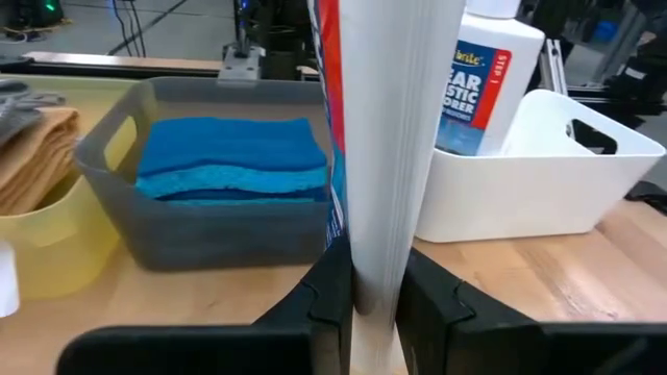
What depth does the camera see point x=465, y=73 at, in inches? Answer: 7.9 in
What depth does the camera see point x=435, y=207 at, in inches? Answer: 9.8 in
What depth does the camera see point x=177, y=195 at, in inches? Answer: 7.5 in
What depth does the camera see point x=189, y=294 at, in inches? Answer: 8.1 in
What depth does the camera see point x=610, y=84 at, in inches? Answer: 23.1 in
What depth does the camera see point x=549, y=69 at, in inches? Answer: 17.8 in
